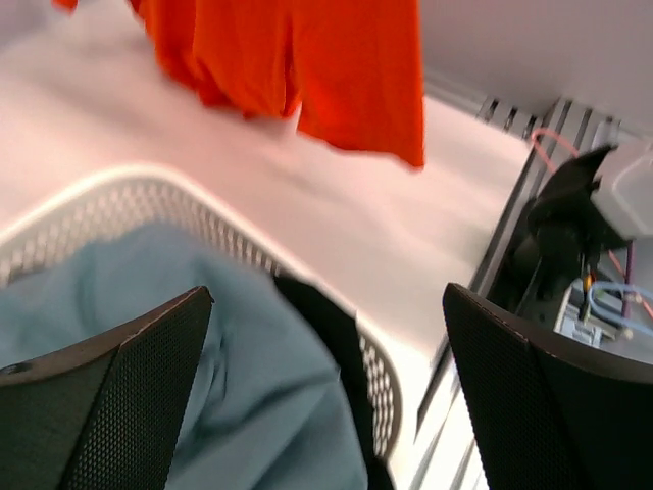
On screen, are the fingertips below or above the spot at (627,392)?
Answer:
Above
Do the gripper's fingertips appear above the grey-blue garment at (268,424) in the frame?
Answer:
Yes
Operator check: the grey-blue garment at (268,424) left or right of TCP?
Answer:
Left
